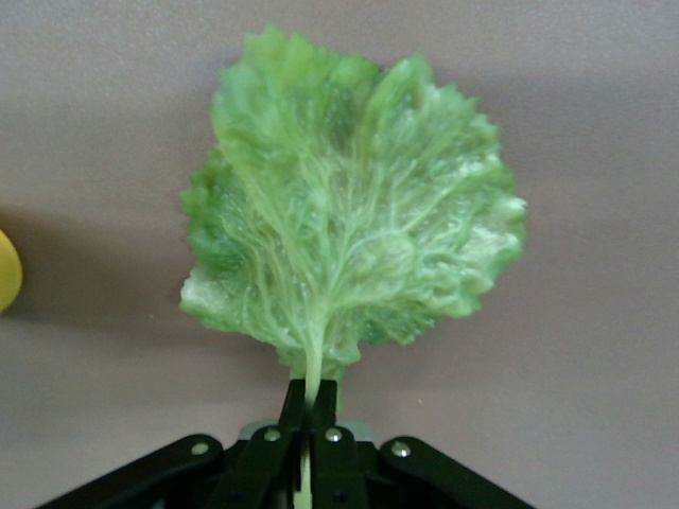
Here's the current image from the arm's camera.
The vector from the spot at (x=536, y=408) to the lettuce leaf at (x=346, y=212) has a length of 5.5 in.
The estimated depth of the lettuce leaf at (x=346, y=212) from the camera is 5.1 in.
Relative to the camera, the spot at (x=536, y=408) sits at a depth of 7.6 in.
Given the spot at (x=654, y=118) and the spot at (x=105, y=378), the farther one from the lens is the spot at (x=105, y=378).
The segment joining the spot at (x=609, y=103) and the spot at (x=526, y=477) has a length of 7.3 in.
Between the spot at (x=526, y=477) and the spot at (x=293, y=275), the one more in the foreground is the spot at (x=293, y=275).
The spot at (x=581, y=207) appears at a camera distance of 6.0 in.
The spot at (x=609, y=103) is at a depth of 5.4 in.
